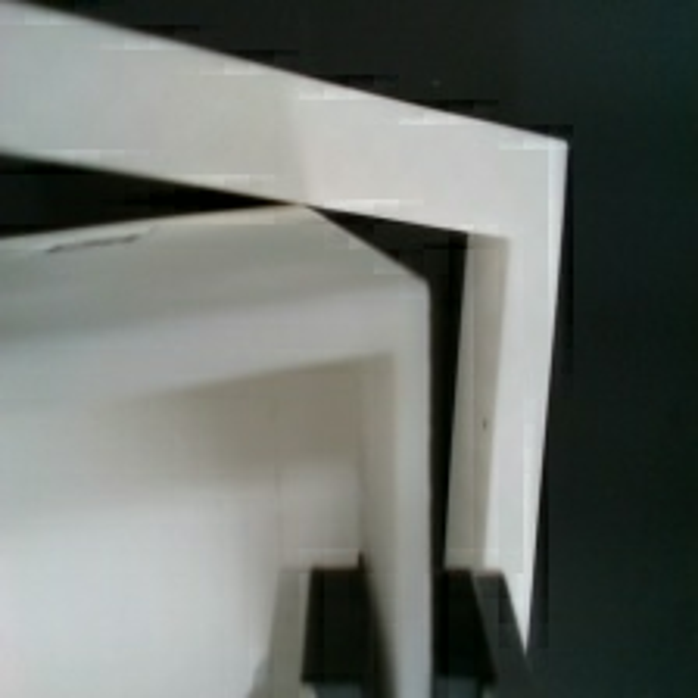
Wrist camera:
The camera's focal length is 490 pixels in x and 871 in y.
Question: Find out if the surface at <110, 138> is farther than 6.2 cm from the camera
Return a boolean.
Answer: true

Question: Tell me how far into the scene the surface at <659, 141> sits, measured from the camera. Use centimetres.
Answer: It's roughly 21.5 cm from the lens.

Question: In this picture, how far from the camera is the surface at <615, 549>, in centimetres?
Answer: About 23.1 cm from the camera.

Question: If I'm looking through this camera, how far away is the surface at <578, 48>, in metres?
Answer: It's about 0.200 m away.

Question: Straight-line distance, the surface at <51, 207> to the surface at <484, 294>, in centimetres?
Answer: Best guess: 14.7 cm.

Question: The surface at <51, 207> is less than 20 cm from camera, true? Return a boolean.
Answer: true

